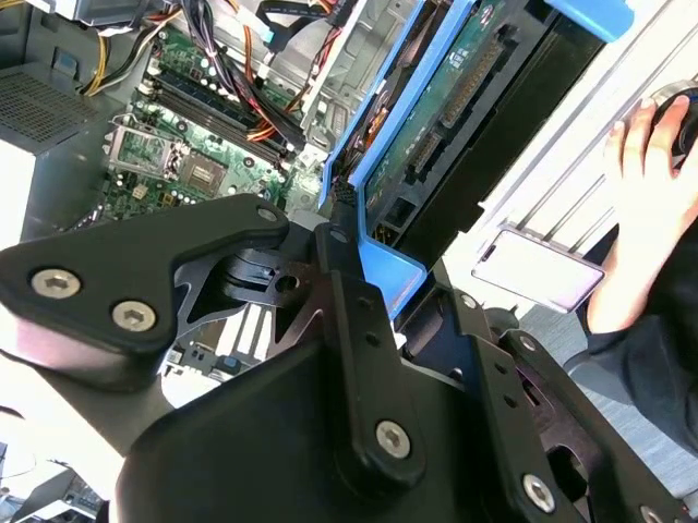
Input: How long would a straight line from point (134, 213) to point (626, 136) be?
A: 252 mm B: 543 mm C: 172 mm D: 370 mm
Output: B
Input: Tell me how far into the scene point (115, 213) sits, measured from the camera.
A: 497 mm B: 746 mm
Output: A
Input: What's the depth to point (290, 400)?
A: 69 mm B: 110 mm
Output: A
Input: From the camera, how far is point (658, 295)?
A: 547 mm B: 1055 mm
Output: A
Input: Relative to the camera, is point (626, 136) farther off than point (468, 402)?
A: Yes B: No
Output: A
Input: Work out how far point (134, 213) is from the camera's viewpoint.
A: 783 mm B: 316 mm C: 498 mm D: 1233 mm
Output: C
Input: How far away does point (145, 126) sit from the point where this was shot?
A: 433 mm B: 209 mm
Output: A
